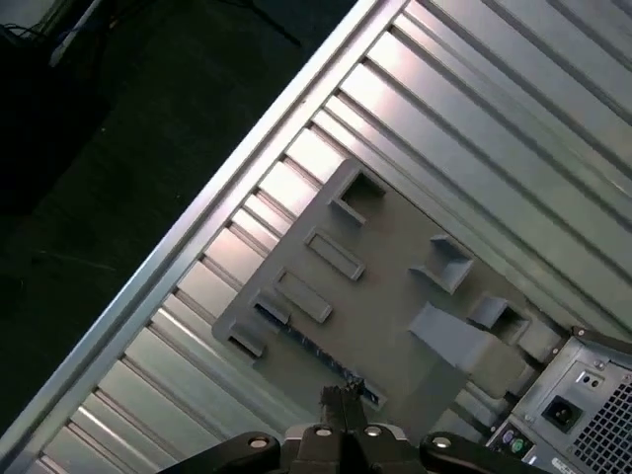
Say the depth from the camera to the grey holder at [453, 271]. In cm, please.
around 33.8cm
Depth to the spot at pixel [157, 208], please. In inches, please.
around 45.7in
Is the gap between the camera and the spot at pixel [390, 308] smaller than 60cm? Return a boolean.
true
